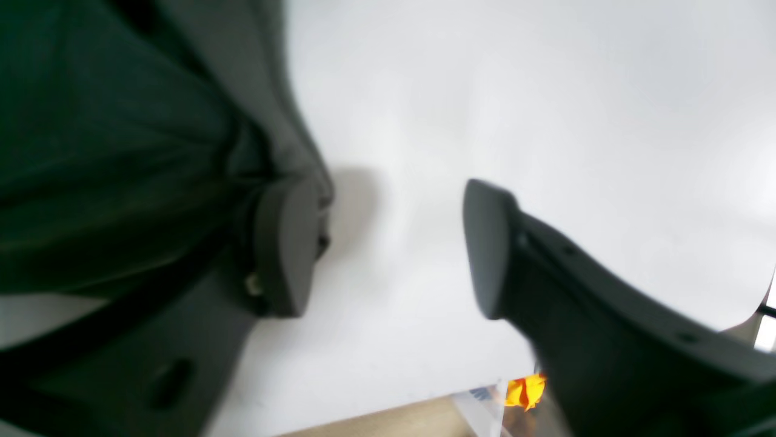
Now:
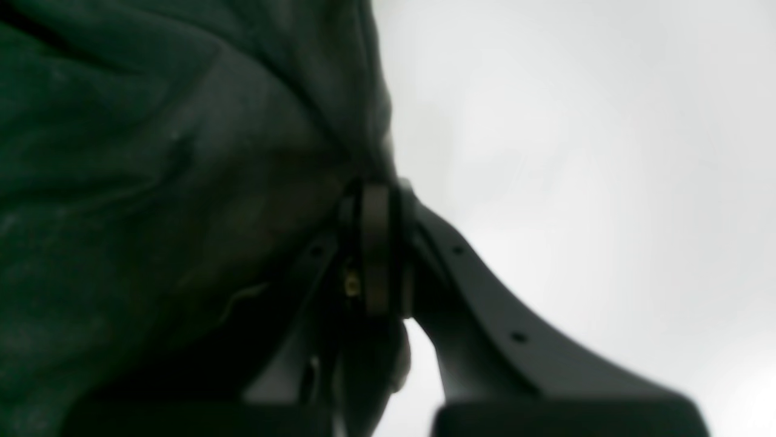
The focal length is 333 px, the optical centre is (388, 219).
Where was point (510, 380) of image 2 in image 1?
on the gripper
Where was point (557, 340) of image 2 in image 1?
on the gripper
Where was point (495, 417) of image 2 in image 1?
on the gripper
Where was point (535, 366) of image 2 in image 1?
on the gripper
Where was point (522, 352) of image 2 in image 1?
on the gripper
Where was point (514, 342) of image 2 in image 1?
on the gripper
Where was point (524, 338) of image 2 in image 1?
on the gripper
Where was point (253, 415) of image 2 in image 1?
on the gripper
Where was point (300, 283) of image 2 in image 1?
on the gripper
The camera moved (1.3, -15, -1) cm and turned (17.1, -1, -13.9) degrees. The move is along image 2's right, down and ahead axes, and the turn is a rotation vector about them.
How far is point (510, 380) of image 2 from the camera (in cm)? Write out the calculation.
Match in image 1: it moves with the camera, so can't triangulate
Depth by eye ≈ 5.2 cm
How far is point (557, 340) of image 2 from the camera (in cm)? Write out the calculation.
Match in image 1: it moves with the camera, so can't triangulate
Depth by eye ≈ 5.8 cm
